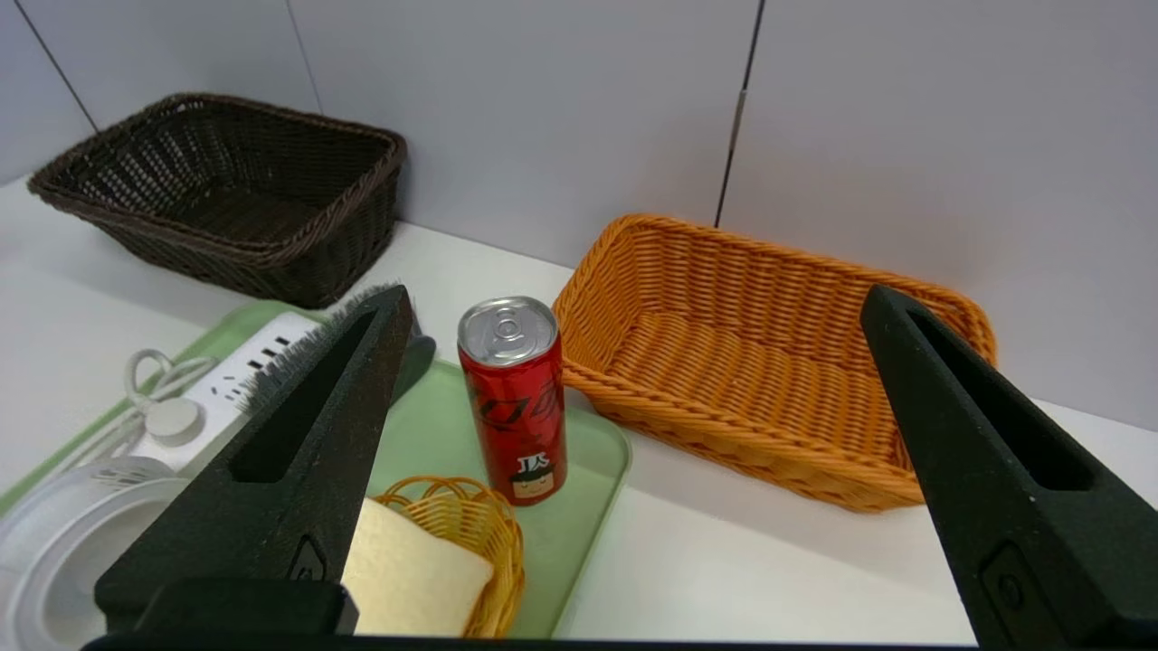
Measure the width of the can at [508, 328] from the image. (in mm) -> About 52 millimetres.
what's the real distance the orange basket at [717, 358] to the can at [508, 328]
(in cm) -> About 23.5 centimetres.
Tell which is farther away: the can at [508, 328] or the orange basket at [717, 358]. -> The orange basket.
